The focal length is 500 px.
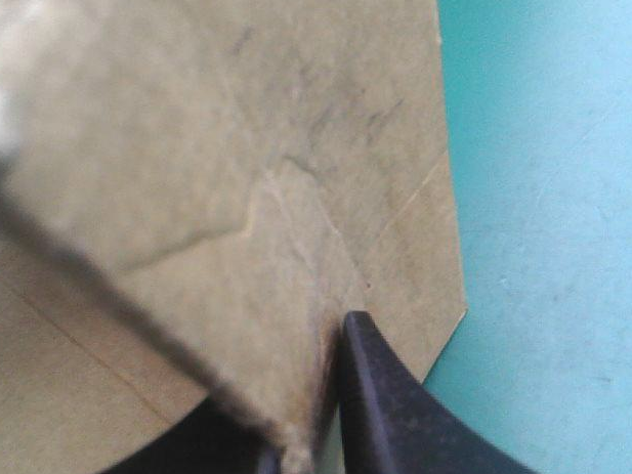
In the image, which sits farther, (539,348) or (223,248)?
(539,348)

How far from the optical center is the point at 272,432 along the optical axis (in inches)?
2.84

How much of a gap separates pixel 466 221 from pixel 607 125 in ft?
0.24

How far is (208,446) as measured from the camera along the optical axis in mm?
68

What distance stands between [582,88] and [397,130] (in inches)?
5.84

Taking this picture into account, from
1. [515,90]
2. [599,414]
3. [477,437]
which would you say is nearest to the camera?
[477,437]

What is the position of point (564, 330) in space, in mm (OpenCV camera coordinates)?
(91, 34, 189)

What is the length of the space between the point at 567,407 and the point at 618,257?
60 mm

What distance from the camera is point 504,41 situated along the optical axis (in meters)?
0.26

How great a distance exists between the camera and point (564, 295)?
194 millimetres

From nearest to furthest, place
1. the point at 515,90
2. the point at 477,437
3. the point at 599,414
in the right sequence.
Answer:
1. the point at 477,437
2. the point at 599,414
3. the point at 515,90

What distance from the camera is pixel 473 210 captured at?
22.6 cm

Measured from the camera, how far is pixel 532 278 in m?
0.20

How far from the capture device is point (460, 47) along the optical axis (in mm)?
273

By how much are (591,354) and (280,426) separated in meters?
0.15

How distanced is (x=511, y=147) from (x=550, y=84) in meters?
0.04

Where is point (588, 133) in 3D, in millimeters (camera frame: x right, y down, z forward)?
(119, -45, 222)

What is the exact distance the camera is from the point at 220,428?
73 millimetres

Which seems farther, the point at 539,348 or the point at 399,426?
the point at 539,348

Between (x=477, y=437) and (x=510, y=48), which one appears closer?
(x=477, y=437)

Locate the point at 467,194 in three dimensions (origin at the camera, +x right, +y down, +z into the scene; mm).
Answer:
(69, -20, 231)

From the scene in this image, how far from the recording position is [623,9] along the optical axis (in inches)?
9.60

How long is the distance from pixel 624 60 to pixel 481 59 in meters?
0.06
